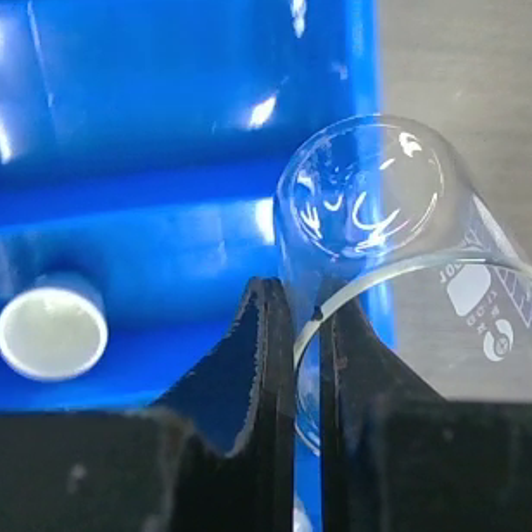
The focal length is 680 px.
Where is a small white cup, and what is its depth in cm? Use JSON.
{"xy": [50, 330], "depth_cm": 29.8}
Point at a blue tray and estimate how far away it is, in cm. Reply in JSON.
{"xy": [66, 21], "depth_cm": 29.2}
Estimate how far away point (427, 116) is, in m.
0.332
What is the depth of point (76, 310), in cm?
29.8
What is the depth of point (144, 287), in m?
0.338
